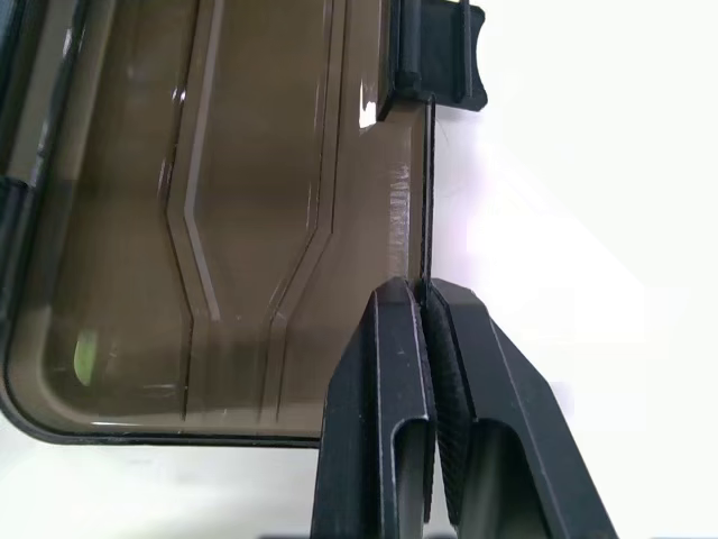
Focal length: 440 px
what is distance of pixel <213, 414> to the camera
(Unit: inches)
4.0 in.
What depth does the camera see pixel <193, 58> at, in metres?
0.124 m.
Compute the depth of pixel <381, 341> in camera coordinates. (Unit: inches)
2.7 in.
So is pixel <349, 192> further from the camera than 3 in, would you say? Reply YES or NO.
YES.
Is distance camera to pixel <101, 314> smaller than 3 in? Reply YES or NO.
NO.
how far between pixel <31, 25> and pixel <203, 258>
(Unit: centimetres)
7.0 cm.
